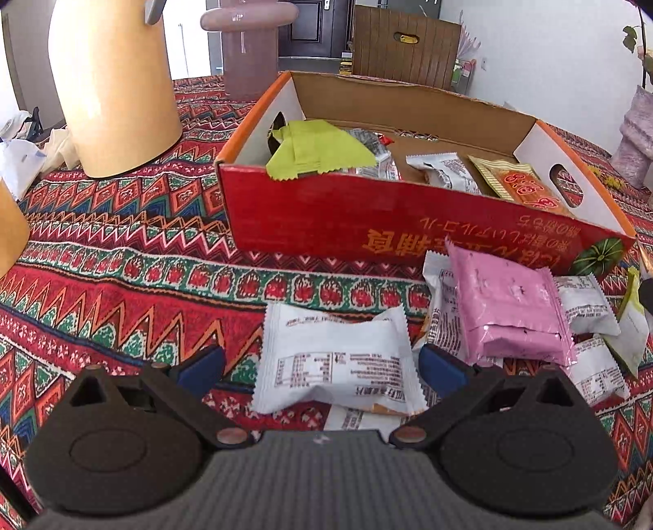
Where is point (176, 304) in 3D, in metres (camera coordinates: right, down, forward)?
(-0.092, 0.020, 0.176)

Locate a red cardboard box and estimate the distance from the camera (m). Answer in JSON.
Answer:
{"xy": [400, 228], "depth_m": 0.174}

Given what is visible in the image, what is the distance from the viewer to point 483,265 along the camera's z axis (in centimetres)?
16.5

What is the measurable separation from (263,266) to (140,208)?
0.14m

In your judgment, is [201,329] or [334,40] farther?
[334,40]

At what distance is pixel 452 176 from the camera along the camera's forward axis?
0.800 feet

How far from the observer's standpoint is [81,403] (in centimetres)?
6.2

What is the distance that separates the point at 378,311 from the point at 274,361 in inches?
2.84

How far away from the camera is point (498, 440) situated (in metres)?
0.05

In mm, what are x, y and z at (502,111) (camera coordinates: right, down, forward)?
(222, -199, 290)

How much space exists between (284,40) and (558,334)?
482.9 cm

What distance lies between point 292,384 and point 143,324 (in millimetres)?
105

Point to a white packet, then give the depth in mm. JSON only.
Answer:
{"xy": [339, 363], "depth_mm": 135}

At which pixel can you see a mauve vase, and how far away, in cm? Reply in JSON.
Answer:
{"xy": [249, 45], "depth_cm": 34.6}

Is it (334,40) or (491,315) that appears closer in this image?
(491,315)

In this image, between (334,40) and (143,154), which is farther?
(334,40)

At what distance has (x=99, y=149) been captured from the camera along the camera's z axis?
0.24m

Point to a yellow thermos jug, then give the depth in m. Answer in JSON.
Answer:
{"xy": [110, 82], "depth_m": 0.198}

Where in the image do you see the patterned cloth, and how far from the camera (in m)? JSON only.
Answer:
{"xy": [123, 253], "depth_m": 0.194}

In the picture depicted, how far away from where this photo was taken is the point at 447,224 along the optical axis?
16.7cm

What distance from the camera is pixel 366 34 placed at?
84.6 centimetres

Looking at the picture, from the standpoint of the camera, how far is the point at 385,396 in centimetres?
13.1
